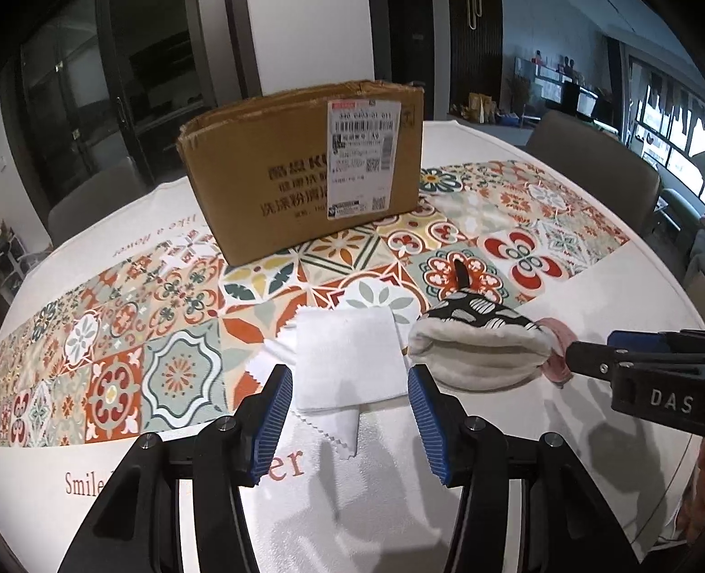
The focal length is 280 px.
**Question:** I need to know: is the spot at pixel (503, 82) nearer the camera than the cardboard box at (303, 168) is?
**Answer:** no

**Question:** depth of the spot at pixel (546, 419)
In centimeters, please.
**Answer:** about 14.9 centimeters

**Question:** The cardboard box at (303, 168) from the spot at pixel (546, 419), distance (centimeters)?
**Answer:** about 28.8 centimeters

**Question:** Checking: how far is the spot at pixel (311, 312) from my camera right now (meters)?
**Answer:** about 0.224 meters

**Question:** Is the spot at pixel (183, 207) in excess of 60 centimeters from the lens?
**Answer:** no

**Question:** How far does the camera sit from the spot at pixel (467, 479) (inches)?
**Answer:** about 2.2 inches

